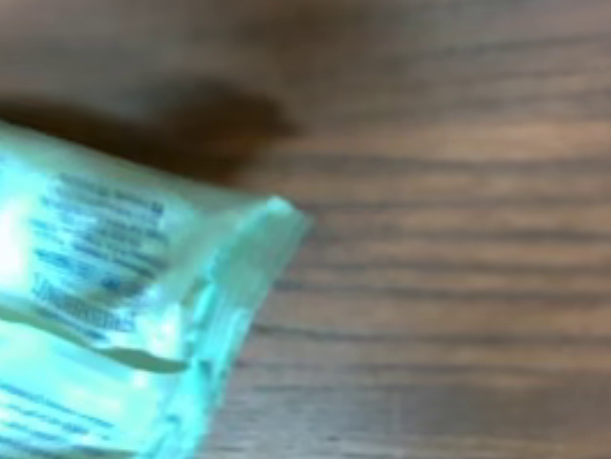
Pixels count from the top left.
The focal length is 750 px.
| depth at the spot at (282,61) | 5.4 inches |
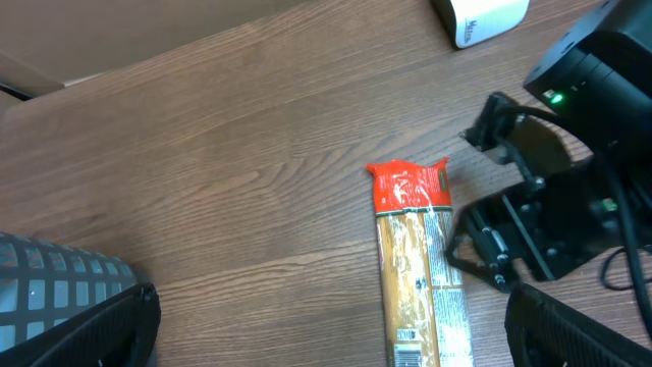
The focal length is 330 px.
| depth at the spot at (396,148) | 16.4 inches |
